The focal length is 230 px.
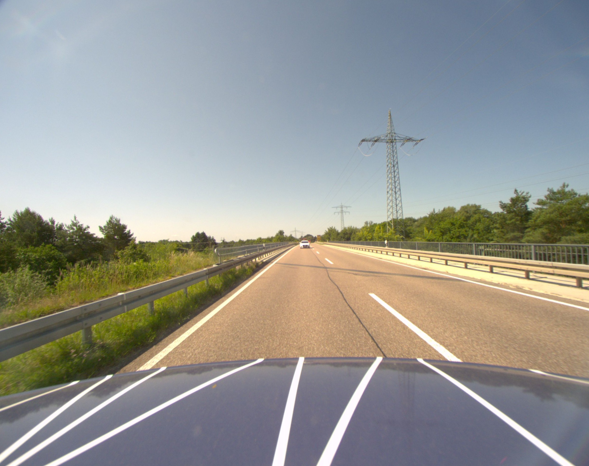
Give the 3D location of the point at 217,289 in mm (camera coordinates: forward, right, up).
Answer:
(7571, -2501, -1857)

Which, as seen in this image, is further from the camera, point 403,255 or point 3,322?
point 403,255

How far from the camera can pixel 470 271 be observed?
9.36 metres

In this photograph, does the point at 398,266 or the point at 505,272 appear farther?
the point at 398,266

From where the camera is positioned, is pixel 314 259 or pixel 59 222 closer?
pixel 314 259

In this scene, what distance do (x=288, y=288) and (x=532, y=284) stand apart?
299 inches

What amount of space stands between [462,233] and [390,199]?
2968 cm

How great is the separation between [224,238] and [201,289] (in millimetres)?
50767

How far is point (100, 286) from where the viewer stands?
8.39 metres

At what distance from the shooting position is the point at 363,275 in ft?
33.2

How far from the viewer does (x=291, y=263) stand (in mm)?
16349

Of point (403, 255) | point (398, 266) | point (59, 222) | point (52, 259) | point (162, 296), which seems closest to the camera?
point (162, 296)

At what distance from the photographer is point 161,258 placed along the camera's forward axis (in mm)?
18865

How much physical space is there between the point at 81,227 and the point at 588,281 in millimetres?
54716

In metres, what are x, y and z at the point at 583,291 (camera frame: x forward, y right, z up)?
(5.68, 7.56, -1.52)

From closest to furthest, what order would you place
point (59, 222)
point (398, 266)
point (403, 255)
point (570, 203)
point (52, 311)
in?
point (52, 311) < point (398, 266) < point (403, 255) < point (570, 203) < point (59, 222)

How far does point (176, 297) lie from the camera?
209 inches

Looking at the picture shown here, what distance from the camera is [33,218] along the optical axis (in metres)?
39.7

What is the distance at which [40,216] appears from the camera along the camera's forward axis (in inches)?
1586

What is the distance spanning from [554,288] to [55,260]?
1847 inches

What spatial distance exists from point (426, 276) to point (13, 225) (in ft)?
205

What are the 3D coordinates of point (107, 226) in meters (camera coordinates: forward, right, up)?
(44.28, -34.76, 1.19)

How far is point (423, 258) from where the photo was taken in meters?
12.4
